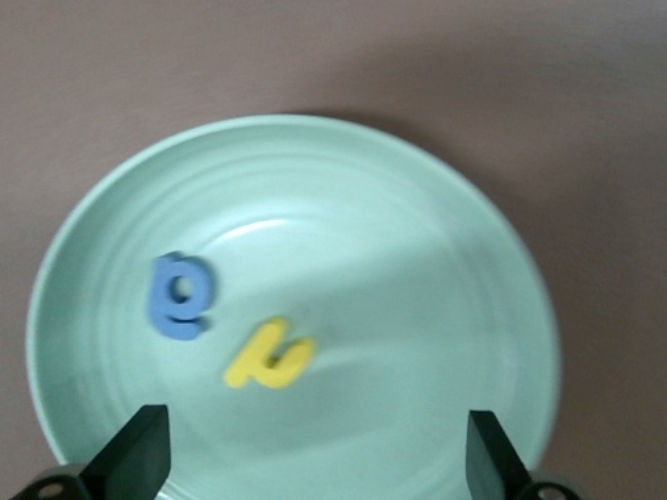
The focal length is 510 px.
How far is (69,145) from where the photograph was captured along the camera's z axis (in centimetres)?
20.4

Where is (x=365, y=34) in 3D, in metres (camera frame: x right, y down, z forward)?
(0.012, -0.079, 0.185)

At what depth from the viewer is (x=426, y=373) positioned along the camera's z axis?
0.21 meters

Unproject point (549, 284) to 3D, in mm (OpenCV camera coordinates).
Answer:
(88, 14, 204)

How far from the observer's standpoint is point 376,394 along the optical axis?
0.22 metres

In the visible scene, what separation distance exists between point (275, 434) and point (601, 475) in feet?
0.48

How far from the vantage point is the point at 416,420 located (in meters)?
0.22

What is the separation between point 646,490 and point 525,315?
0.12m

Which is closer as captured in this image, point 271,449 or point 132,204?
point 132,204

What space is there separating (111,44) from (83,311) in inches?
4.10

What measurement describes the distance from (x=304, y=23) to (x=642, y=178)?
0.14 meters

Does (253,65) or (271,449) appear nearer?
(253,65)

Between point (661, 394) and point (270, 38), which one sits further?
point (661, 394)

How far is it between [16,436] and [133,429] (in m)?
0.14

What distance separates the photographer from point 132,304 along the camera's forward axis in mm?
212

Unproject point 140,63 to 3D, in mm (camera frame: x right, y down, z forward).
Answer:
(-73, -71, 194)

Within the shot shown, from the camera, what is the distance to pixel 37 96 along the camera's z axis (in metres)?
0.20

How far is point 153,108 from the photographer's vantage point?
0.648ft

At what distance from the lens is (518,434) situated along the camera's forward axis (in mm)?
197

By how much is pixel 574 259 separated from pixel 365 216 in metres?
0.09

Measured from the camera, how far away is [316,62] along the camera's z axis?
18.9 cm
